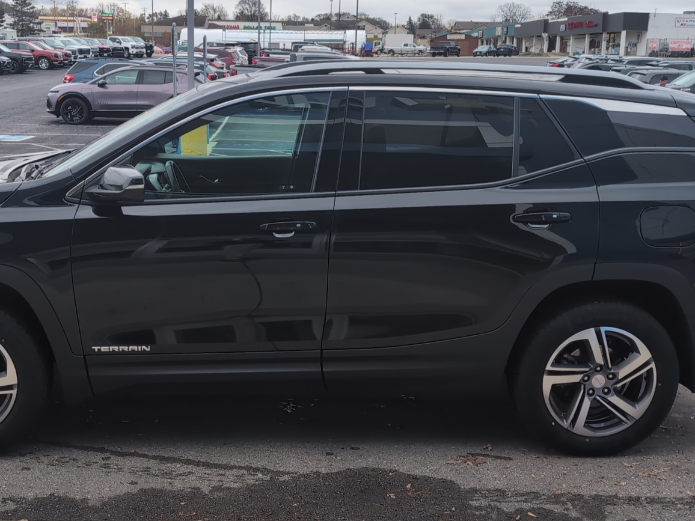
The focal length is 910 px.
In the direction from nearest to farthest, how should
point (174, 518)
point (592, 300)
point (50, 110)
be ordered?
point (174, 518), point (592, 300), point (50, 110)

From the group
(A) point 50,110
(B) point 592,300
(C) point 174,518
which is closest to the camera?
(C) point 174,518

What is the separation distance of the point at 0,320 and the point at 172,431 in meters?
1.07

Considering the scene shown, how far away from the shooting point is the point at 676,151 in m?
4.32

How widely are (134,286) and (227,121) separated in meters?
0.88

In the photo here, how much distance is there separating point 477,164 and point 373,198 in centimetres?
52

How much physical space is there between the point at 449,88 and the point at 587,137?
2.20ft

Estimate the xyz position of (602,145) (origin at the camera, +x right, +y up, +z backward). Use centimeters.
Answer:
(117, 53, -428)

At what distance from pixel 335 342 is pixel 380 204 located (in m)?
0.66

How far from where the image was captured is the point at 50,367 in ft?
13.5

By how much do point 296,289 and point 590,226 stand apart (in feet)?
4.42

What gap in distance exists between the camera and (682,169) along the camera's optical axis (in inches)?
169

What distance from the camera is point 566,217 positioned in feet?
13.6

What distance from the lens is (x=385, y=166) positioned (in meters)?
4.15

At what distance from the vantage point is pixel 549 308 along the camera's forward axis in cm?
428

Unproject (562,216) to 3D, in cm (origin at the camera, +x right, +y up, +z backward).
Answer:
(96, 20, -414)

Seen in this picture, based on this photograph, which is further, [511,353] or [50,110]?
[50,110]

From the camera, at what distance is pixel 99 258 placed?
3925 millimetres

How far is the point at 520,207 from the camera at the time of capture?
4143 millimetres

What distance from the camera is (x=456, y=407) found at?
197 inches

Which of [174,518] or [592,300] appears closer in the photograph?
[174,518]

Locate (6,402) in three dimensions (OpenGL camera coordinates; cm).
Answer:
(-155, -65, -404)
